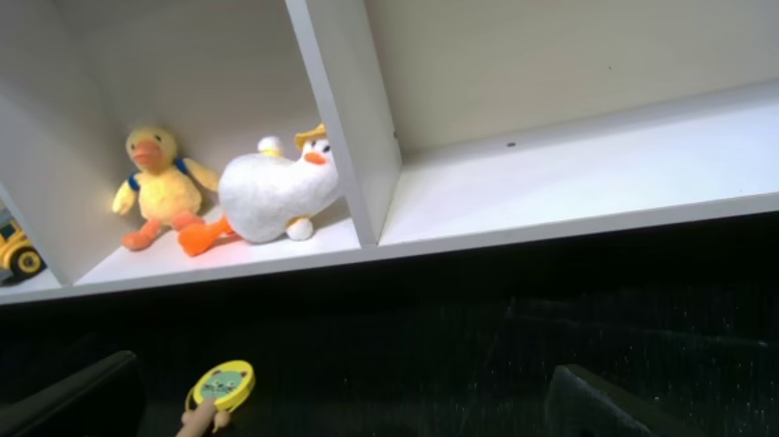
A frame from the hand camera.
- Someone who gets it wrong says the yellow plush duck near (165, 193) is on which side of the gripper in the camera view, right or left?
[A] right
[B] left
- [A] right
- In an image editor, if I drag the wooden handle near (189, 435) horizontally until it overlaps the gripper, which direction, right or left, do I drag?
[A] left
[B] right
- [B] right
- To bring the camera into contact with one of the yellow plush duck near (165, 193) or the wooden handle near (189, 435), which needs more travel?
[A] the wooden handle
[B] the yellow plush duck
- [B] the yellow plush duck
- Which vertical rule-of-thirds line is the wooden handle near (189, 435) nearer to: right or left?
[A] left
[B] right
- [A] left
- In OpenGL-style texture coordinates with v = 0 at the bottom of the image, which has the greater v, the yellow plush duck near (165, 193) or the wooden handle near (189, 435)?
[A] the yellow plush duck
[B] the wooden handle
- [A] the yellow plush duck
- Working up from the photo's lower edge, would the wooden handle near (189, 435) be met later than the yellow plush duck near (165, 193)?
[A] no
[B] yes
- [A] no
